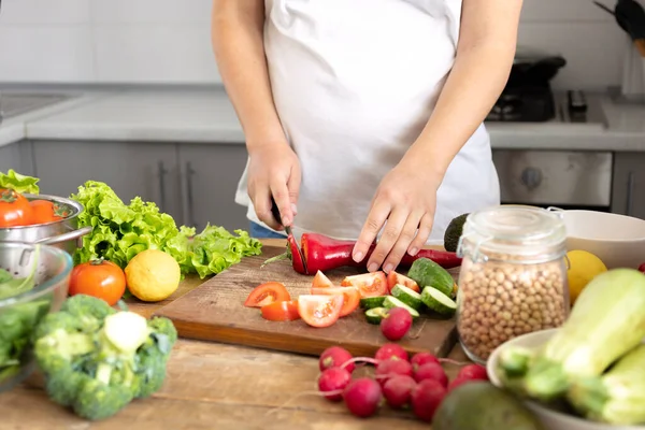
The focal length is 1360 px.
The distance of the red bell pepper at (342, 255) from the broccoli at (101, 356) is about 41 cm.
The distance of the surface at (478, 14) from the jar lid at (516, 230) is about 50 cm.
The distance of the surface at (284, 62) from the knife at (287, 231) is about 32 cm.
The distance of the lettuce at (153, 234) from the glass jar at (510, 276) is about 48 cm.
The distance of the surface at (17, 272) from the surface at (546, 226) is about 51 cm.
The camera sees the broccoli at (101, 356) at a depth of 121 cm.
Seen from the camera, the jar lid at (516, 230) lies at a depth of 124 cm.
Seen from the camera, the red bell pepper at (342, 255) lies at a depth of 155 cm.
